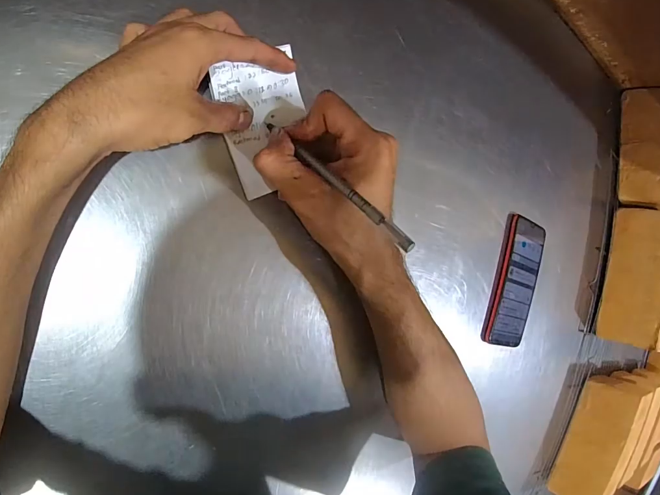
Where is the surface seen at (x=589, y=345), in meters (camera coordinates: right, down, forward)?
(0.499, 0.172, 0.626)

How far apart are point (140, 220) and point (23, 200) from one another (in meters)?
0.110

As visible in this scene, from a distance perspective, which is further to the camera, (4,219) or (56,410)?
(56,410)

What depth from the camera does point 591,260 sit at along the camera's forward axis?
597mm

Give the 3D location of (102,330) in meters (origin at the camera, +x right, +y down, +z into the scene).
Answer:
(-0.166, 0.061, 0.256)

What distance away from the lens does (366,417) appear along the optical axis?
0.382m

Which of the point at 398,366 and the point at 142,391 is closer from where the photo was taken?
the point at 142,391

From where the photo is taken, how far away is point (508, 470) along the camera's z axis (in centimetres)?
52.9

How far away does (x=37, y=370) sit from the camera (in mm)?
229

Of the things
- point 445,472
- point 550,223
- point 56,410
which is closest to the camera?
point 56,410

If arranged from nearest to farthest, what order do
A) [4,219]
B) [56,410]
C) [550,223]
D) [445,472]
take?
1. [4,219]
2. [56,410]
3. [445,472]
4. [550,223]

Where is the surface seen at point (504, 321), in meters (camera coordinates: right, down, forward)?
(0.221, 0.089, 0.464)

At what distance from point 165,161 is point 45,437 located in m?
0.242

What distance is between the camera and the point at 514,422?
0.517 metres

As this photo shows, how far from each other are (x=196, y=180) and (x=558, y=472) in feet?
2.606

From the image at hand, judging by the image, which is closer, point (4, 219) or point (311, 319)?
point (4, 219)

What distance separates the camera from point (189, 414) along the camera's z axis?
0.296 meters

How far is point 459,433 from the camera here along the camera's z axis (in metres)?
0.337

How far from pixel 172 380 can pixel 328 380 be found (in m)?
0.142

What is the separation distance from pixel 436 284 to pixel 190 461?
0.967 feet

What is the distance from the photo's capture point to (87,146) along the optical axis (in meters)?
0.174

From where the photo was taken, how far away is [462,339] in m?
0.441

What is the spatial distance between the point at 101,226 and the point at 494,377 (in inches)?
19.00
